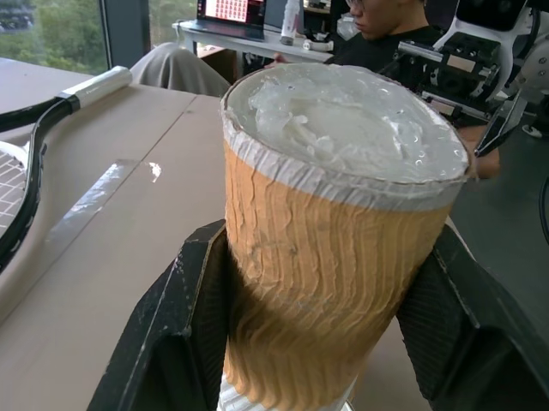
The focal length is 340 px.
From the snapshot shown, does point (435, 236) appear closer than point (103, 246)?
Yes

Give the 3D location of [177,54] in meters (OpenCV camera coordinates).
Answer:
(-0.260, -0.412, 0.907)

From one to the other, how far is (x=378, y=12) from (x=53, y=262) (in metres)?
0.890

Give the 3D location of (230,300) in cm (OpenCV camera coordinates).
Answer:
(-1.0, 2.2, 7.8)

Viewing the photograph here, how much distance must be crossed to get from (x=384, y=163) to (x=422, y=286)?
28 mm

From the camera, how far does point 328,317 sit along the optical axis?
0.227 feet

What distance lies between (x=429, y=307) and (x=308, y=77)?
0.063m

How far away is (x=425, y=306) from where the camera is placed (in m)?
0.068

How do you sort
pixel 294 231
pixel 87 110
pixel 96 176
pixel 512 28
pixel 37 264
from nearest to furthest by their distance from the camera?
pixel 294 231 → pixel 512 28 → pixel 37 264 → pixel 96 176 → pixel 87 110

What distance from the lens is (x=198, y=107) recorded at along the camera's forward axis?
22.65 inches

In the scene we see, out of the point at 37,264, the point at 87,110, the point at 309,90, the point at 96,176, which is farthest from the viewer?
the point at 87,110

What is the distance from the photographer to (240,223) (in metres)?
0.068

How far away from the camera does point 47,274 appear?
261mm

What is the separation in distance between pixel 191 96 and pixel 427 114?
1.937ft

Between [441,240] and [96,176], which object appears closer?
[441,240]

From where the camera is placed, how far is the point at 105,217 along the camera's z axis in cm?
32.4

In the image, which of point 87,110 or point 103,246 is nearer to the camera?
point 103,246

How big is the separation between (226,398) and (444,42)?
0.900 ft

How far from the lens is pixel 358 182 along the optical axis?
5.6 centimetres

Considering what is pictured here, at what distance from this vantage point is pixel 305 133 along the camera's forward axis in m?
0.066

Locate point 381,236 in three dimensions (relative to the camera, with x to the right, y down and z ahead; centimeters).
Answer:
(1.9, 0.5, 6.0)

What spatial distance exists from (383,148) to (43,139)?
0.429 meters

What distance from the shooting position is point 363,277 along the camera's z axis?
0.064 metres
